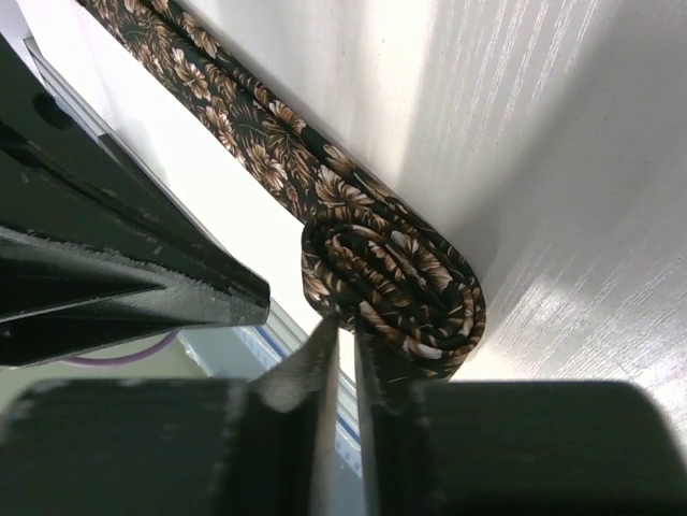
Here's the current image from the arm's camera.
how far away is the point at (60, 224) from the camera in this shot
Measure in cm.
10.1 cm

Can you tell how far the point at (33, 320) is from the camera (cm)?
13.2 cm

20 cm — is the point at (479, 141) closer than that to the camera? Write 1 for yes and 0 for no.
1

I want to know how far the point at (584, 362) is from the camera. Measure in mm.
138 mm

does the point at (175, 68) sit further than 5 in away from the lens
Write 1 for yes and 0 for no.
1

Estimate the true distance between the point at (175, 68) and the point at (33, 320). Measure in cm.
14.7 cm

